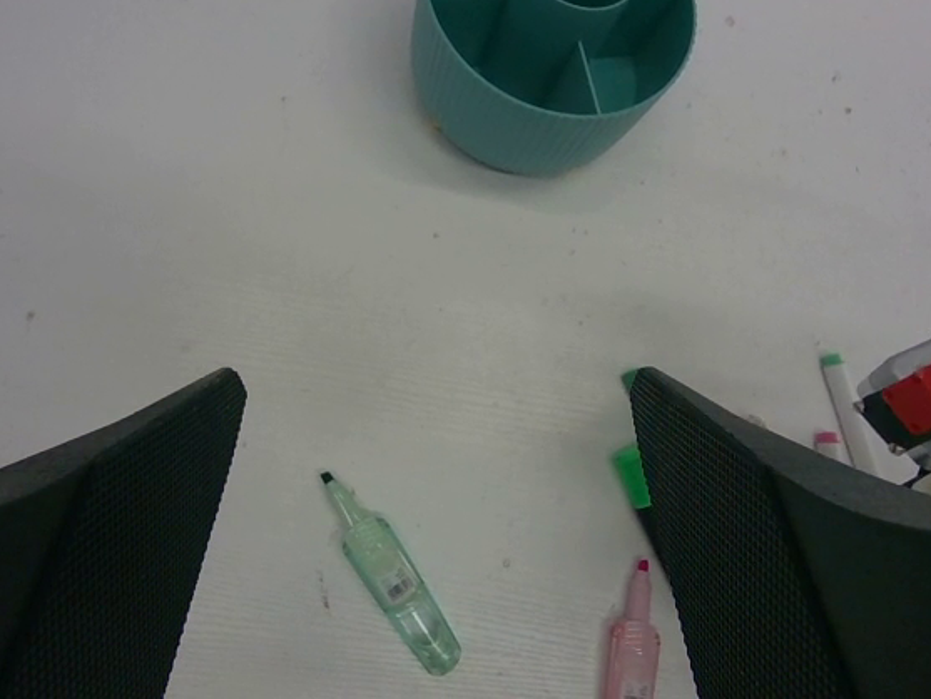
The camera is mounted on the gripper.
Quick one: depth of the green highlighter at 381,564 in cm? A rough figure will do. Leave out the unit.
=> 33
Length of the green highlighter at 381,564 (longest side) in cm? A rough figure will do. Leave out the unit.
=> 12
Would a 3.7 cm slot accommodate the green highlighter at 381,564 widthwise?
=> yes
